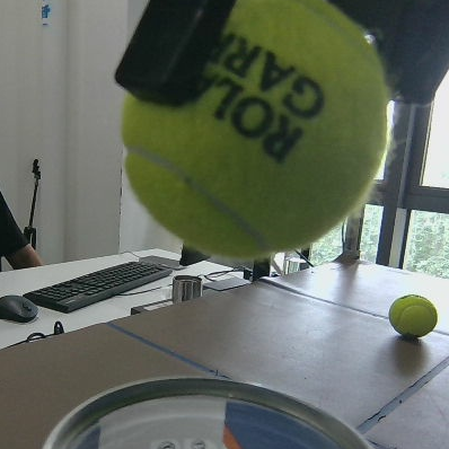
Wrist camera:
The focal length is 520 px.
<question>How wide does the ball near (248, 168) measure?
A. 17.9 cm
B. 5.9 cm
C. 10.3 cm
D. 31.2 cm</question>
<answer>B</answer>
